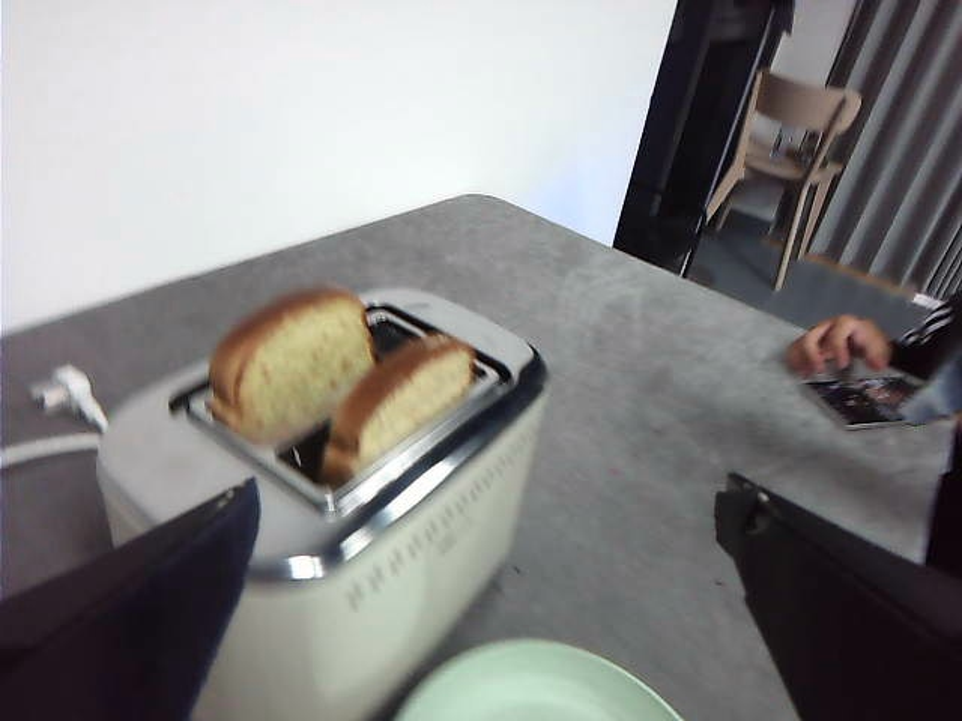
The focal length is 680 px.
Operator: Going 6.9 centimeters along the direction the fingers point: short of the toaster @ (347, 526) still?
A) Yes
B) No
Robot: A) Yes
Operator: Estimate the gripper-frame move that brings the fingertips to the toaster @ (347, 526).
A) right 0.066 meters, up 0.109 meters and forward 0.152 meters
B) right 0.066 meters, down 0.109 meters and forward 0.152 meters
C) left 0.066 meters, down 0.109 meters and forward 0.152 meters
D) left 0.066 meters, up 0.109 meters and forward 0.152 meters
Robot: C) left 0.066 meters, down 0.109 meters and forward 0.152 meters
